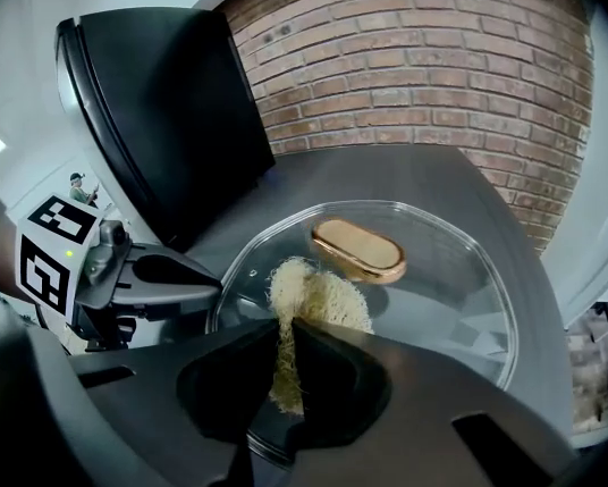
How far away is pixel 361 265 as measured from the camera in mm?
105

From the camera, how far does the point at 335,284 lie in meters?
0.119

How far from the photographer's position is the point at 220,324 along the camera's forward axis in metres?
0.161

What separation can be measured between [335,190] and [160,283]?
31.4cm

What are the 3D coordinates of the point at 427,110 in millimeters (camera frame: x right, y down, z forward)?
(375, -384, 367)

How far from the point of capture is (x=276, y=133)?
607mm

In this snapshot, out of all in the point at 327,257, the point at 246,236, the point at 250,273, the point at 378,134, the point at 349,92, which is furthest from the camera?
the point at 378,134

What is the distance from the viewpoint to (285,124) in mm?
567

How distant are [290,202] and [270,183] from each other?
0.482ft

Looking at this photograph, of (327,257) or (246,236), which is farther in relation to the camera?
(246,236)

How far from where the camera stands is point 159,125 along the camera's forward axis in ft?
0.632

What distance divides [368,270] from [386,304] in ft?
0.243

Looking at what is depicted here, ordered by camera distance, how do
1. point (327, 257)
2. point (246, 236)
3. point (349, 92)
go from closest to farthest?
point (327, 257), point (246, 236), point (349, 92)

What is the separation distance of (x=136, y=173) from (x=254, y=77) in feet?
1.935

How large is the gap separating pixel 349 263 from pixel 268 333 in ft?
0.217

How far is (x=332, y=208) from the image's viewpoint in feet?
0.905

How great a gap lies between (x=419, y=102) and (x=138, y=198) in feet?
2.357

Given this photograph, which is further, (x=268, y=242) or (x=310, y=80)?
(x=310, y=80)

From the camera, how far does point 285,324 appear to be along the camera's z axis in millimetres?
105

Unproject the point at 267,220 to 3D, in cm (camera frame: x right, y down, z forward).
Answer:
(-6.6, -4.1, 29.8)

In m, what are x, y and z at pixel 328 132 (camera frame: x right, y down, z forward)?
(0.092, -0.393, 0.536)

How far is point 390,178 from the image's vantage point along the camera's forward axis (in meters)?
0.317

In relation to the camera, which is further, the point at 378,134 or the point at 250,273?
the point at 378,134
